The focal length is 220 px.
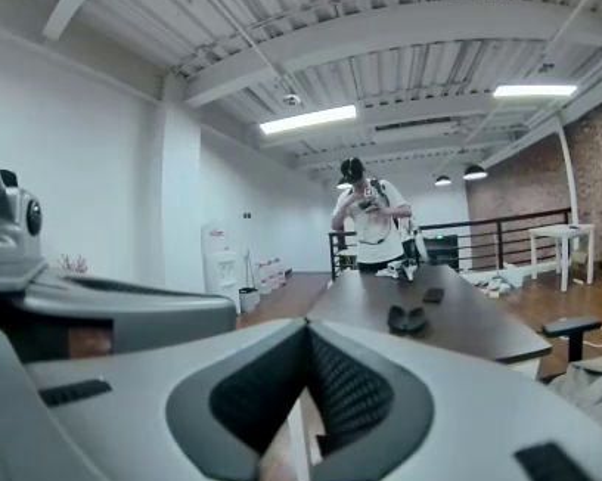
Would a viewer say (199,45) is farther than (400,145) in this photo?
No

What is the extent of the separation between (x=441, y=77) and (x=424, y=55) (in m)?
0.652

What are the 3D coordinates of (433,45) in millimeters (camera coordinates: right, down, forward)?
(1478, -2092, 1637)

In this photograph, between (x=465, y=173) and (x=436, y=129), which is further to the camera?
(x=465, y=173)

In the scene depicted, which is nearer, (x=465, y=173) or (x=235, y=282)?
(x=235, y=282)

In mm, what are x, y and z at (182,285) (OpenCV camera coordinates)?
(-1296, 523, 2305)

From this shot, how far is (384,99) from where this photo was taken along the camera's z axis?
2900mm

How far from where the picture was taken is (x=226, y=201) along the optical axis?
10.908ft

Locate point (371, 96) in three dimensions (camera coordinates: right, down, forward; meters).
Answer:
(1.075, -2.153, 2.830)

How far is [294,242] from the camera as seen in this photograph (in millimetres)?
5424

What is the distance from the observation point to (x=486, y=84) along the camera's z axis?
2.241 meters

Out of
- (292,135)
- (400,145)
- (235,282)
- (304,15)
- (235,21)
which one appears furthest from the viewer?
(400,145)

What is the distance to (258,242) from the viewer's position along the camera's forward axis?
412.0 centimetres

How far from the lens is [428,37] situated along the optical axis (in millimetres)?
1247

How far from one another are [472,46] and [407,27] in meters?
1.214

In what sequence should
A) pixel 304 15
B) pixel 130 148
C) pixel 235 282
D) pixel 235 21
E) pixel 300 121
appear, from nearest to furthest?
pixel 235 21 → pixel 304 15 → pixel 130 148 → pixel 300 121 → pixel 235 282

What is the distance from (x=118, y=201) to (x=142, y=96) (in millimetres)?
1156

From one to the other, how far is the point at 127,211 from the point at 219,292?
56.40 inches

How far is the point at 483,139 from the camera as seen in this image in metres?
3.906

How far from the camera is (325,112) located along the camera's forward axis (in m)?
2.248

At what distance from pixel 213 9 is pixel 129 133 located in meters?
1.476

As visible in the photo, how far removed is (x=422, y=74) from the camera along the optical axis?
2.213 m

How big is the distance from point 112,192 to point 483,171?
6262 mm
